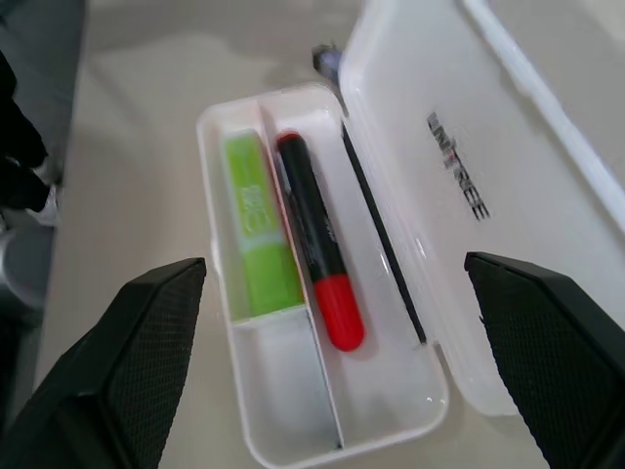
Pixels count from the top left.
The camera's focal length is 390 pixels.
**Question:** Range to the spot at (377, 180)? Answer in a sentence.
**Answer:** Relative to the camera, the spot at (377, 180) sits at a depth of 19.9 cm.

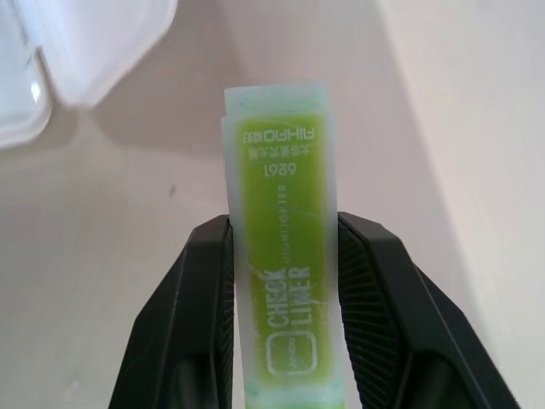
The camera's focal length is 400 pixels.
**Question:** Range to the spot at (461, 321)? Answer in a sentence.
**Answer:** Relative to the camera, the spot at (461, 321) sits at a depth of 6.5 cm.

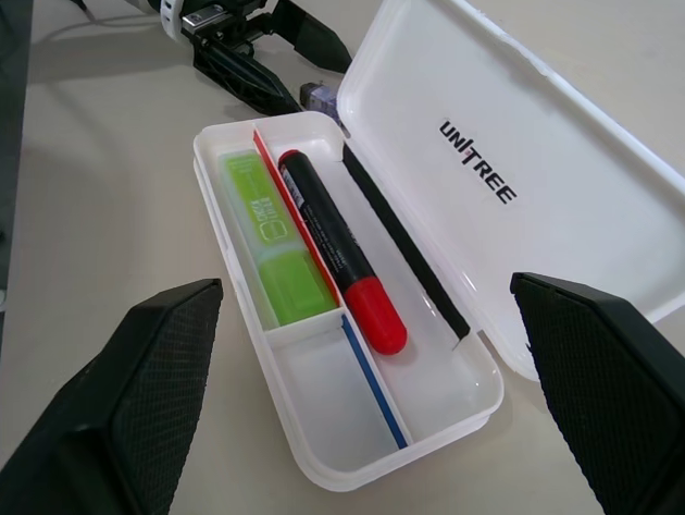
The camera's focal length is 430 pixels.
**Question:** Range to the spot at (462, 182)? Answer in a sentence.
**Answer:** Relative to the camera, the spot at (462, 182) sits at a depth of 19.5 cm.

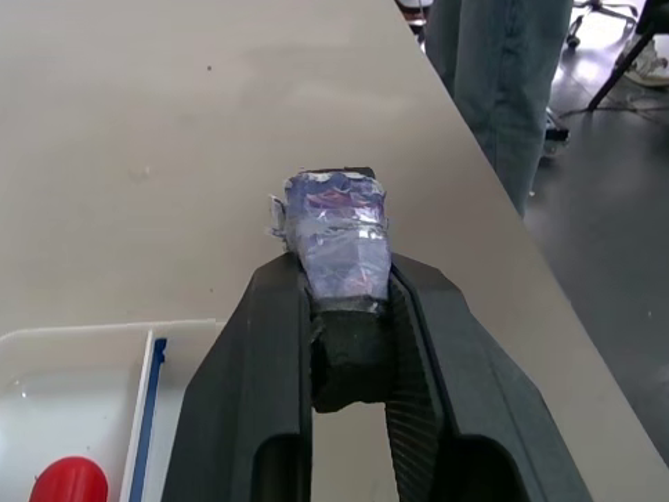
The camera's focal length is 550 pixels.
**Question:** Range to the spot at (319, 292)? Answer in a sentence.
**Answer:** Relative to the camera, the spot at (319, 292) sits at a depth of 8.3 cm.

